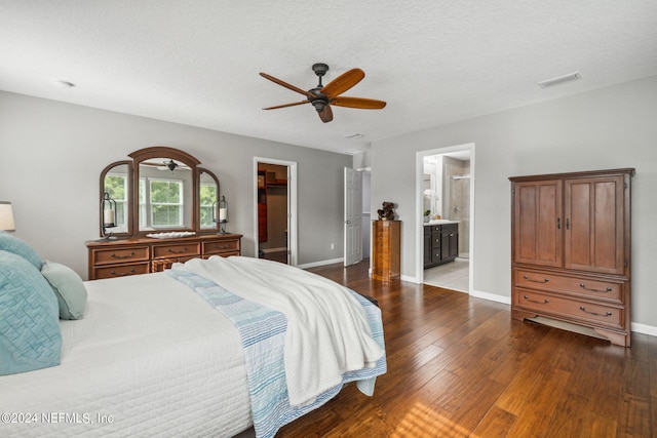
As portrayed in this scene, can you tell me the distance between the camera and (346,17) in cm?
195

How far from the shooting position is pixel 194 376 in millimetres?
1211

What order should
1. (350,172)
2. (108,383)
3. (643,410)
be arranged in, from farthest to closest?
(350,172) > (643,410) > (108,383)

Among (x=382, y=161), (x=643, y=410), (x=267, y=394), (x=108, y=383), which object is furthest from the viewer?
(x=382, y=161)

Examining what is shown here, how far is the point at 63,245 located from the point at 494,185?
18.2ft

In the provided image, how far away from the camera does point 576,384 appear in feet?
6.67

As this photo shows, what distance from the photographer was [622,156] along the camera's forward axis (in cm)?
299

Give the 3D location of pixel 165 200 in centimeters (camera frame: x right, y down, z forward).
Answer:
(-238, -27, 421)

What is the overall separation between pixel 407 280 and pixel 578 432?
338 cm

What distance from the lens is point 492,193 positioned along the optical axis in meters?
3.91

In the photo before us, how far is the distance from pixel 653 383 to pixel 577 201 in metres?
1.56

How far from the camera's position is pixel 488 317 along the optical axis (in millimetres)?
3281

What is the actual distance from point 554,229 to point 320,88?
9.00ft

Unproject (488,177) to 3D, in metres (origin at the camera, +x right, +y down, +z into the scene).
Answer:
(2.19, -0.56, 3.95)

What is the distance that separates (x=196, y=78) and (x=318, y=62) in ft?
4.16

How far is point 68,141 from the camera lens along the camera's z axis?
3.53m

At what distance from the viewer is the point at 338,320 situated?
165 cm

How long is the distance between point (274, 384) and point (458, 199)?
7.10 metres

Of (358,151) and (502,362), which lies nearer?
(502,362)

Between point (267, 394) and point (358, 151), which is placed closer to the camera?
point (267, 394)

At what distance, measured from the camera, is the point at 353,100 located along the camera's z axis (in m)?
2.57

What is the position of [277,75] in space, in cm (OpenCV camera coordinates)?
(-49, -138, 277)

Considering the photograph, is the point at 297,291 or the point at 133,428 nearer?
the point at 133,428
